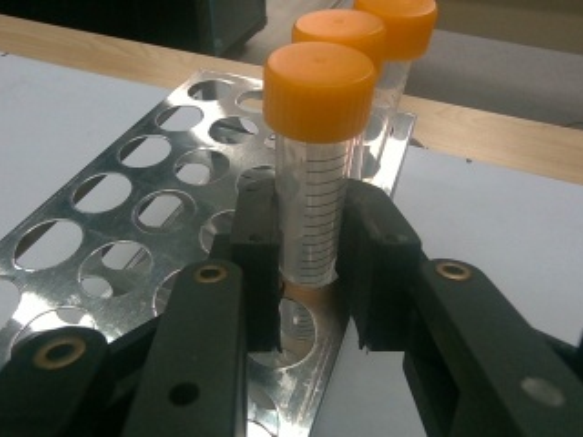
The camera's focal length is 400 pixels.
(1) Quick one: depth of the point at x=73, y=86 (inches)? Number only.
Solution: 12.3
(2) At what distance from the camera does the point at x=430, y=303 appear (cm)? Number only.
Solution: 6.8
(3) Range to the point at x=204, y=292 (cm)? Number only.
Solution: 6.6
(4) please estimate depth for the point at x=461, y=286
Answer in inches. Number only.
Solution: 2.7
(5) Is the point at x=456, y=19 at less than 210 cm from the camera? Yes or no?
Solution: yes
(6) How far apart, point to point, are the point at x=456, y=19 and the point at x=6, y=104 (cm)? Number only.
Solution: 126.7
